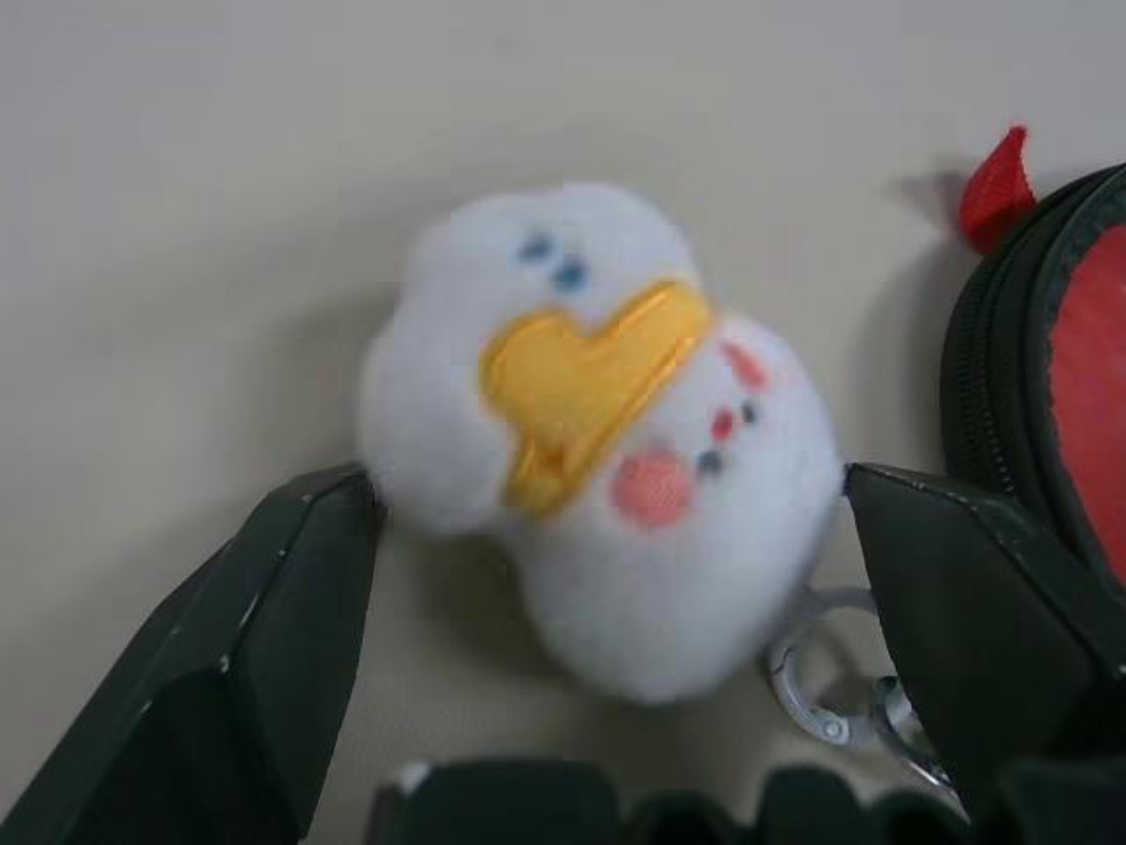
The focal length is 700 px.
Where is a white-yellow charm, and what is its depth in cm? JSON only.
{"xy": [607, 469], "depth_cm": 8.5}
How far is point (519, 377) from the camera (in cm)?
8.4
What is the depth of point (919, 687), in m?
0.083
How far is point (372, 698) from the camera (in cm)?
9.6
